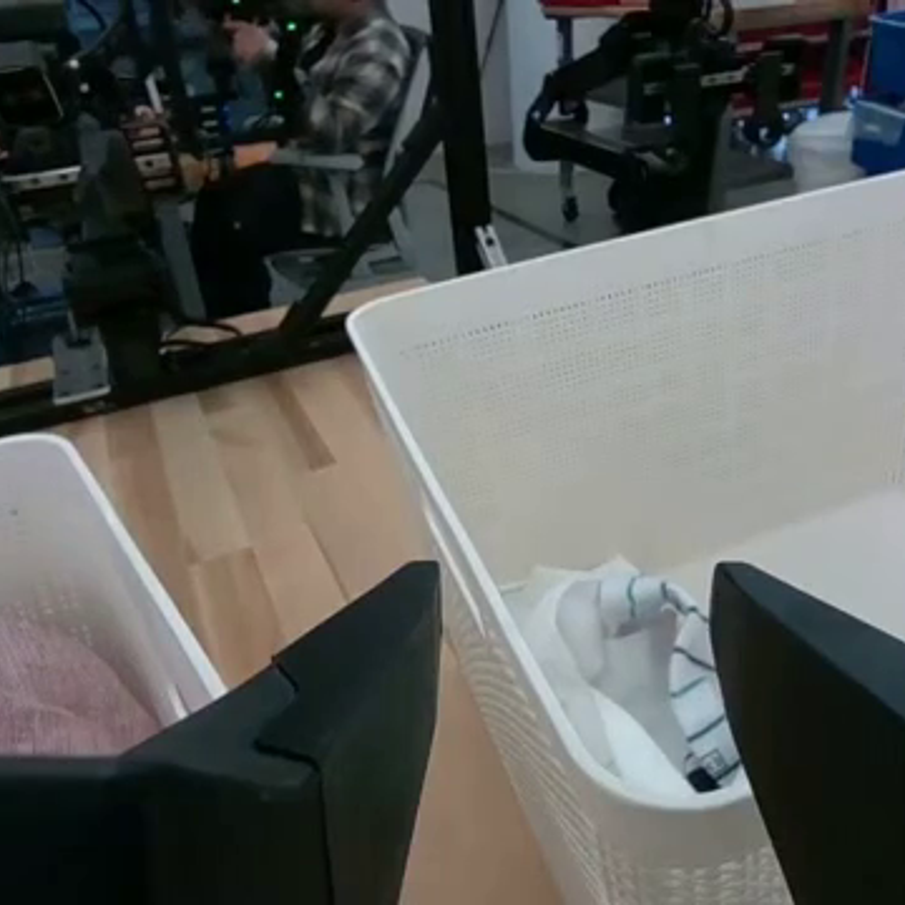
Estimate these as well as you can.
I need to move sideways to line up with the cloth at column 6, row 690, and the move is 16.4 centimetres to the left.
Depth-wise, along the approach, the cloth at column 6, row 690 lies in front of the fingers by 11.1 centimetres.
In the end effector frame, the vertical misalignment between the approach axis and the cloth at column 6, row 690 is 9.5 centimetres down.
